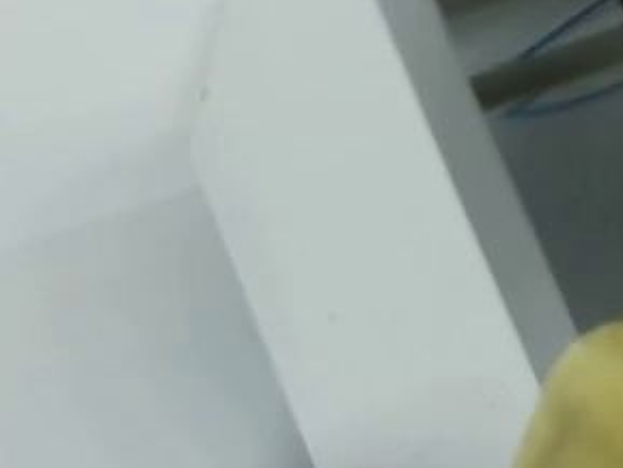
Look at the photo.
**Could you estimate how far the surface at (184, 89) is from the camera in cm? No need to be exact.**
Close to 118 cm.

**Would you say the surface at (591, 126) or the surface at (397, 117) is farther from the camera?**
The surface at (591, 126) sits farther back.

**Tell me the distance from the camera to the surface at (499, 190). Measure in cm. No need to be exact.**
It's about 74 cm away.

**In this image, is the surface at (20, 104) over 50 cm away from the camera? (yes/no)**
yes

